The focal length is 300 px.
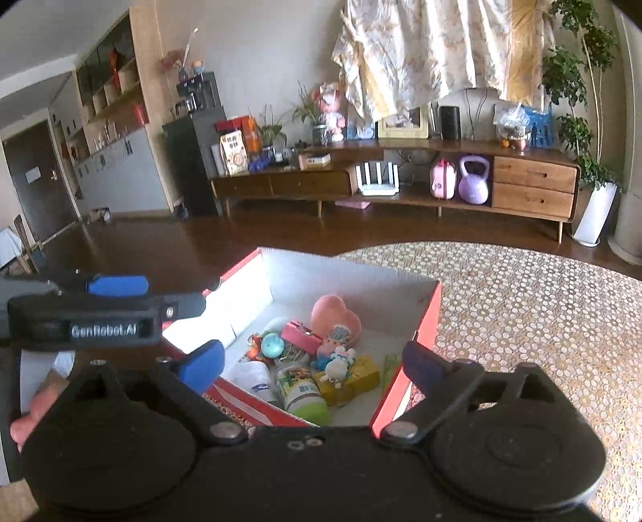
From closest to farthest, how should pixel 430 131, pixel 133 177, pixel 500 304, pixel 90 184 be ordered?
pixel 500 304
pixel 430 131
pixel 133 177
pixel 90 184

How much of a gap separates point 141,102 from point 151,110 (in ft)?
0.648

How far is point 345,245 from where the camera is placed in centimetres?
166.6

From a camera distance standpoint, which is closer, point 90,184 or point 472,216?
point 472,216

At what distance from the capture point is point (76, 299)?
0.113 metres

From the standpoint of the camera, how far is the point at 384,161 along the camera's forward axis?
1733 mm

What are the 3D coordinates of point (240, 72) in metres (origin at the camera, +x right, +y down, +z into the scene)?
(-0.591, -1.582, 1.909)

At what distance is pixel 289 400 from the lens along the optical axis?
11.72 inches

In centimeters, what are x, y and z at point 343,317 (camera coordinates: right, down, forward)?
(3.8, 5.9, 40.1)

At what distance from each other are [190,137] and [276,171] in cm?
82.7

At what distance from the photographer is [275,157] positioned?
81.91 inches

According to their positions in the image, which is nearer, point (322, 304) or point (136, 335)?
point (136, 335)

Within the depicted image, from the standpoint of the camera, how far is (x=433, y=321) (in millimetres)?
317

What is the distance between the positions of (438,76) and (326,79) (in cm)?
76.5

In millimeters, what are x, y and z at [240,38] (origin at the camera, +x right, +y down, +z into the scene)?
(-579, -1809, 1719)

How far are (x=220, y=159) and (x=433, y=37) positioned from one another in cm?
173.3

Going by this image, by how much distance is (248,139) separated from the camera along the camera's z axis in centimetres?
212.9

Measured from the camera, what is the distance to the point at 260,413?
253 millimetres

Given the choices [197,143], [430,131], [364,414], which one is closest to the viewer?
[364,414]

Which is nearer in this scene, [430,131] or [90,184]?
[430,131]

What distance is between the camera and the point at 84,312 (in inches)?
4.16

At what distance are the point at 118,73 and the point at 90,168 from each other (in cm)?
164.6

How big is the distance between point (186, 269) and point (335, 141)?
1.266 meters
